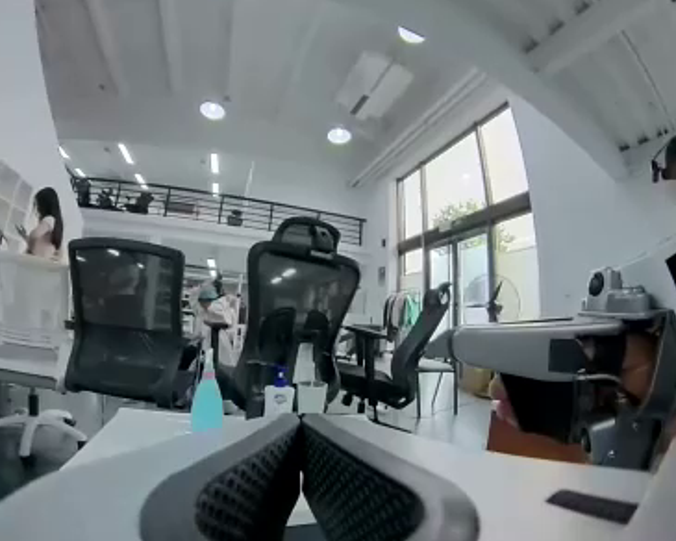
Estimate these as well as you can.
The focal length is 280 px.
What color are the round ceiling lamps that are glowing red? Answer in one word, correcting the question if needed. White
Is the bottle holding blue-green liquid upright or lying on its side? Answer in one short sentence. The bottle is standing upright.
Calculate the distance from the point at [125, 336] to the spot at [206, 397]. about 60 cm
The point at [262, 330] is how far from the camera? about 103 cm
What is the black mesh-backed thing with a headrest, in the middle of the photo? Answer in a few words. An office chair
